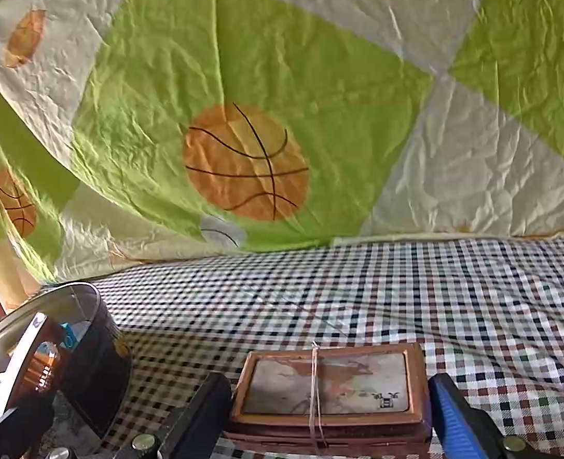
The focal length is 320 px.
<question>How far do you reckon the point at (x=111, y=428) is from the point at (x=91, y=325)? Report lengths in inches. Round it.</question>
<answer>3</answer>
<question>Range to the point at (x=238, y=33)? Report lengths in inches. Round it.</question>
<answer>13</answer>
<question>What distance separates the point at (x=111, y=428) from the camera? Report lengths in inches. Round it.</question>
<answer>7</answer>
